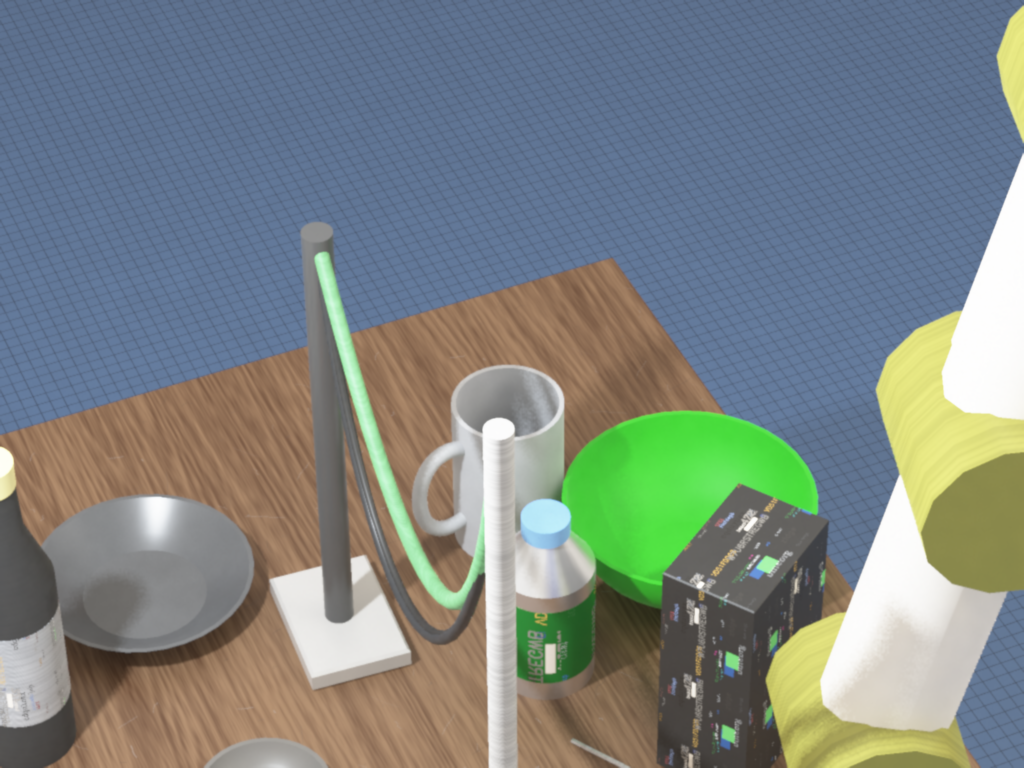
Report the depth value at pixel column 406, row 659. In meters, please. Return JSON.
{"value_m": 2.15}
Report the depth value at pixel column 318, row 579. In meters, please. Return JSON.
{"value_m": 2.19}
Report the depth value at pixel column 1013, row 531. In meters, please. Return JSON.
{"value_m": 1.70}
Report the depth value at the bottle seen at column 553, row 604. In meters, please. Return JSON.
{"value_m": 2.08}
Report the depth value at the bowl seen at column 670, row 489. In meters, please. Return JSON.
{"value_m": 2.26}
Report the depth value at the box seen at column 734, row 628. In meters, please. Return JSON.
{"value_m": 1.98}
